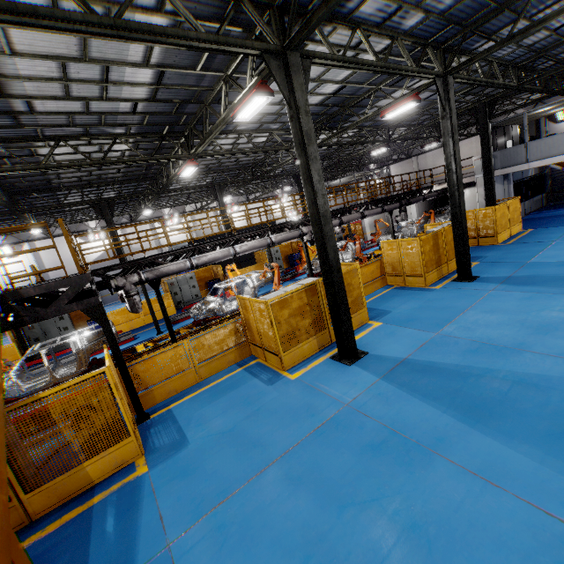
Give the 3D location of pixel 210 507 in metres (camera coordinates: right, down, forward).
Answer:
(-1.21, 3.78, 4.74)

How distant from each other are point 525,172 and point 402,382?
2636 centimetres

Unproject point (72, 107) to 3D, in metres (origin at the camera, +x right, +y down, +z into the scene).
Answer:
(-6.55, -5.45, 8.83)

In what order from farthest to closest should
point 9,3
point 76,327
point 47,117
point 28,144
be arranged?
point 76,327, point 28,144, point 47,117, point 9,3

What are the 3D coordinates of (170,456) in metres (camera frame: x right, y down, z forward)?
(-2.42, 3.78, 6.13)

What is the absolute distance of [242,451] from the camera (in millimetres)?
5762

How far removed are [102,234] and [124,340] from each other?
791 inches

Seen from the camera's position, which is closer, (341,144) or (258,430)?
(258,430)

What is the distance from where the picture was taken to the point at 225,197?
27.7 meters

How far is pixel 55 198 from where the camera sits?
18484mm

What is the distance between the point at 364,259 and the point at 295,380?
10894 millimetres

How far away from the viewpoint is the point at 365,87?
42.1 feet

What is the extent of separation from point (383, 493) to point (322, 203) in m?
6.09

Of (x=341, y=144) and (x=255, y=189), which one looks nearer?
(x=341, y=144)

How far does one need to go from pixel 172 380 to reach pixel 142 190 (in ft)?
61.0

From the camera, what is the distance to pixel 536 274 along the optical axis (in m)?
11.0

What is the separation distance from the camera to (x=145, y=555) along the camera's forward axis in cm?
422

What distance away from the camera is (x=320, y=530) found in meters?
3.99

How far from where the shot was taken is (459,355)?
23.5 ft

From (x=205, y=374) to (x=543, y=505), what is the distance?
8.05 m

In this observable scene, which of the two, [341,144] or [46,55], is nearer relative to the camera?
[46,55]

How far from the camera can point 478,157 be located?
19359 millimetres

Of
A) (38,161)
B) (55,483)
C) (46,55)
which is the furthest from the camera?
(38,161)
